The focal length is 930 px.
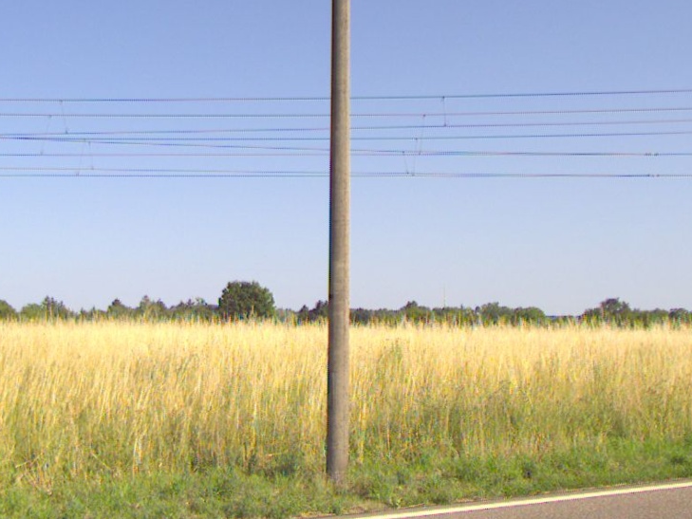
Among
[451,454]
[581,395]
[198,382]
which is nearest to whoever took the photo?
[451,454]

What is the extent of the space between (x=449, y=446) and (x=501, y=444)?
0.73 meters

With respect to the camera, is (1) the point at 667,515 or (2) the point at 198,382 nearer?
(1) the point at 667,515

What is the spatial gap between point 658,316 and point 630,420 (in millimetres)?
11303

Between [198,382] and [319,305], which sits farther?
[198,382]

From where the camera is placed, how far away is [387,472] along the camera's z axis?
8.77m

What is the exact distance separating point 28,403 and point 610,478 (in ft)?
18.7

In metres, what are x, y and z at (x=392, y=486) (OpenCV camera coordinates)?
(0.39, 1.91, 8.22)

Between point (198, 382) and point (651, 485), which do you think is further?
point (198, 382)

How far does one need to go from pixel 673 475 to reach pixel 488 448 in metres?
1.72

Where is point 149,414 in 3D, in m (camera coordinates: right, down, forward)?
(-2.16, 1.63, 9.99)

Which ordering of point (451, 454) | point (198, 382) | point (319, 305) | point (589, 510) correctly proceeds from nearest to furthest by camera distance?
1. point (589, 510)
2. point (319, 305)
3. point (451, 454)
4. point (198, 382)

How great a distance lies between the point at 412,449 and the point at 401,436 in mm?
430

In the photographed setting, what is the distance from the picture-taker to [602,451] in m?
10.1

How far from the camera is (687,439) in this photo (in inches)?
431

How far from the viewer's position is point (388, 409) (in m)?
10.5

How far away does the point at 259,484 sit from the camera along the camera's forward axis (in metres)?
7.88

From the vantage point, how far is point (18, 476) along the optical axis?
25.9ft

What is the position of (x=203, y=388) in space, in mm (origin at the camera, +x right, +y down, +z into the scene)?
(-1860, 1616, 11961)

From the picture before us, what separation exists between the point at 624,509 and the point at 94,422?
494 cm

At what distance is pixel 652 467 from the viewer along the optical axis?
9.57 m

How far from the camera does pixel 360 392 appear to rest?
40.8ft

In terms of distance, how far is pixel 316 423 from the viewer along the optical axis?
10.3 metres
